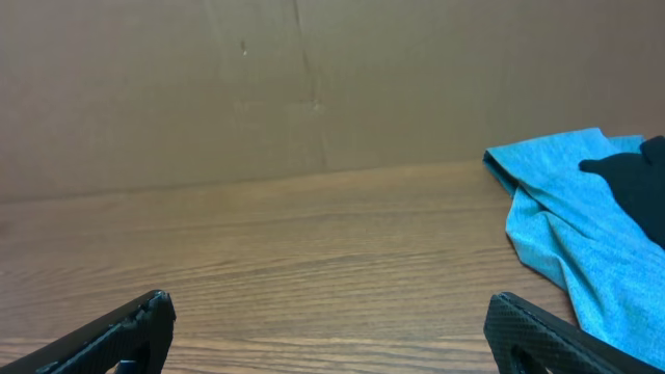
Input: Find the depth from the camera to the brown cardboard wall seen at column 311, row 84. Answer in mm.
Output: About 575 mm.
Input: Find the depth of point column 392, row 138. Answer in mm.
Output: About 605 mm.
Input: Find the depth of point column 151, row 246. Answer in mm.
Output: About 505 mm.
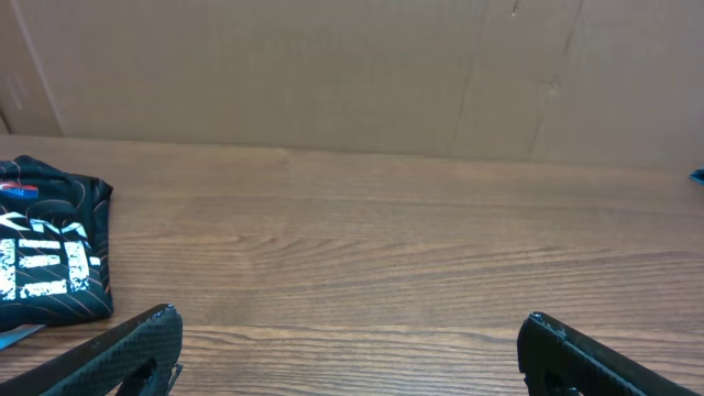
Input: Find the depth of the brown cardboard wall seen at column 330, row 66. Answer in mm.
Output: About 547 mm.
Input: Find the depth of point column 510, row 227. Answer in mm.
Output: About 454 mm.
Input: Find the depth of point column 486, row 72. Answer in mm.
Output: About 562 mm.
